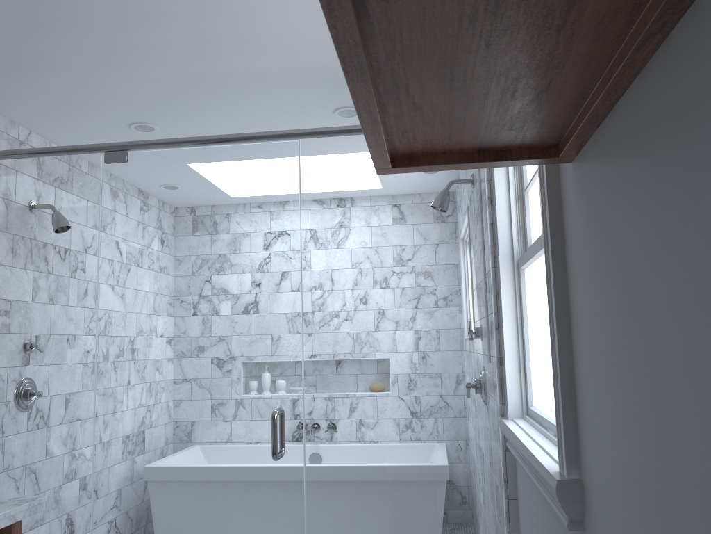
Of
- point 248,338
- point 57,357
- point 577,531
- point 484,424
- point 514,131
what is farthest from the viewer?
point 248,338

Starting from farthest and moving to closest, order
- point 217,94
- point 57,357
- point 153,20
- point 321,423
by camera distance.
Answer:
point 321,423
point 57,357
point 217,94
point 153,20

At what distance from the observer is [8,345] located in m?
5.24

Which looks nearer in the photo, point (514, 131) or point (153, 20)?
point (514, 131)

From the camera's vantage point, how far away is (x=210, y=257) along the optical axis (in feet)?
23.4

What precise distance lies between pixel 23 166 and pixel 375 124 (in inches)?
255

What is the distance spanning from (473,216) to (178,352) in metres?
3.41

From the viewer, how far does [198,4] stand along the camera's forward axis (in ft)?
6.83

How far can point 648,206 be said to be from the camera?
742 mm

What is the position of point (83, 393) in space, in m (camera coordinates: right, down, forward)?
(-2.38, 1.10, 5.38)

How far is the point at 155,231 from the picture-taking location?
707 cm

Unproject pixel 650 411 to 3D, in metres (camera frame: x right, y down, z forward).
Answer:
(0.37, 0.18, 0.77)

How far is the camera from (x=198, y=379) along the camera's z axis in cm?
636

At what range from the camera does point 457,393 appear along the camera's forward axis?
21.2 feet

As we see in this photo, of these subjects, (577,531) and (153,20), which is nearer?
(577,531)

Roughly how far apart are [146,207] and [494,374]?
4.46 m

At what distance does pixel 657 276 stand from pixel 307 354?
5860mm

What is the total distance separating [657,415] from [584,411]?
1.22 feet

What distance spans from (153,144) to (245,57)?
0.51m

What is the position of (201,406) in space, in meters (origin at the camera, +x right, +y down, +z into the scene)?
(-1.55, 1.40, 6.21)

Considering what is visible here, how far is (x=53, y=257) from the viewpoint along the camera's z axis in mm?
5939

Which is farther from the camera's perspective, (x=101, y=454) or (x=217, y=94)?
(x=101, y=454)

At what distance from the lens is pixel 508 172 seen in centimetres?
216
